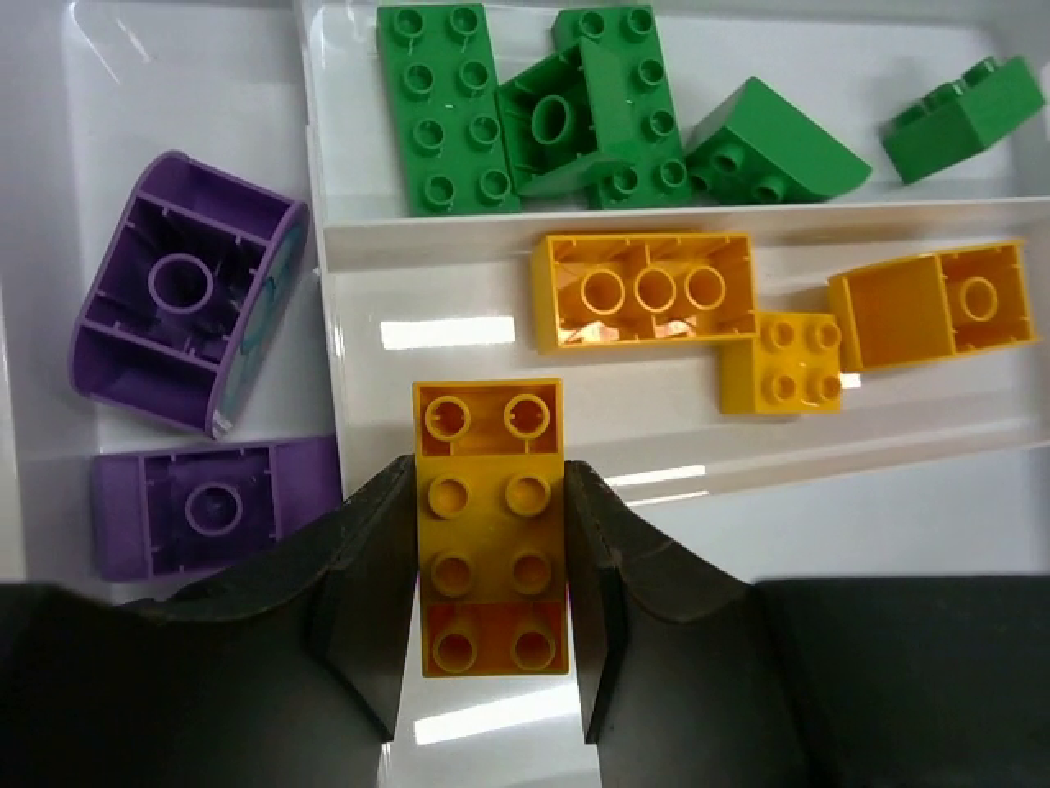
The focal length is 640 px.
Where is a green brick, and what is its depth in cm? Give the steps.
Location: (435, 50)
Edges: (393, 119), (494, 100)
Size in the image = √((494 - 393)² + (119 - 100)²) = 103 px
Actual size ≈ 3.0 cm
Depth = focal length · actual size / size in the image = 640 · 3.0 / 103 = 18.6 cm
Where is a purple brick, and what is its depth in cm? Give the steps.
Location: (191, 288)
Edges: (141, 412), (236, 178)
Size in the image = √((236 - 141)² + (412 - 178)²) = 253 px
Actual size ≈ 6.1 cm
Depth = focal length · actual size / size in the image = 640 · 6.1 / 253 = 15.4 cm
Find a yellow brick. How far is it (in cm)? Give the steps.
Location: (781, 373)
Edges: (721, 363), (839, 363)
Size in the image = 839 - 721 = 118 px
Actual size ≈ 3.6 cm
Depth = focal length · actual size / size in the image = 640 · 3.6 / 118 = 19.5 cm
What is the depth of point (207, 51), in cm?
18.0
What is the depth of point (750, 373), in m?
0.194
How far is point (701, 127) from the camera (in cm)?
20.2
